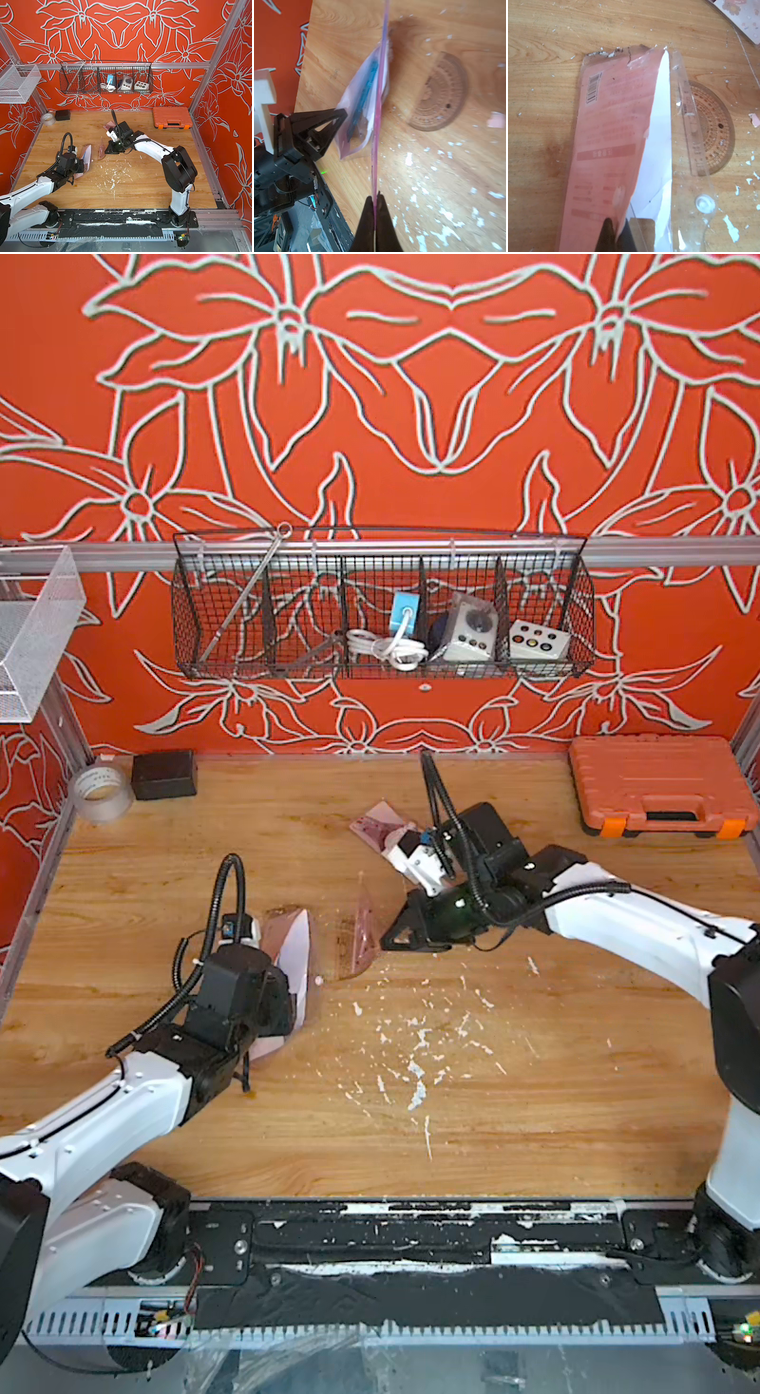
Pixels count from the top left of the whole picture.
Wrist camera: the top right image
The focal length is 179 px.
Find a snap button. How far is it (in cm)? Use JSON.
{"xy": [705, 204], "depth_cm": 15.9}
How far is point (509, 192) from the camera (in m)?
0.135
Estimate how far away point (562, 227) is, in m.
0.133
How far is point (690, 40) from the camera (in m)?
0.223
